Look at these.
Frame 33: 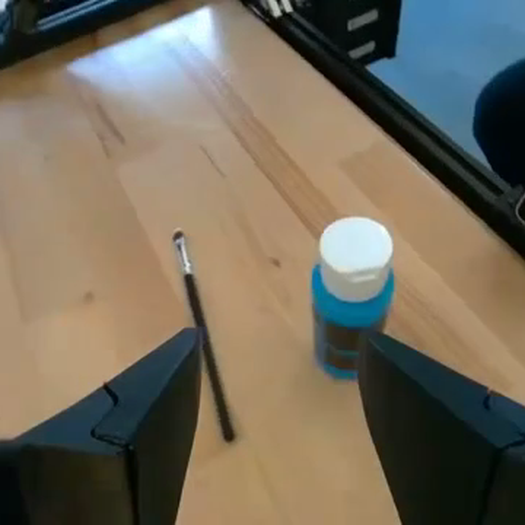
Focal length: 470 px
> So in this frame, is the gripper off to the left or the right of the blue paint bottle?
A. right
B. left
B
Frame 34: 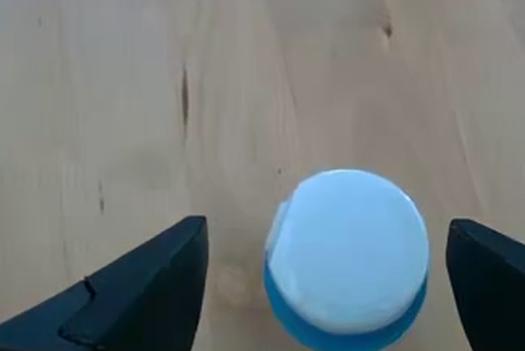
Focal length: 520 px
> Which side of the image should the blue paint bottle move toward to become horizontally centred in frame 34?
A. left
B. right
A
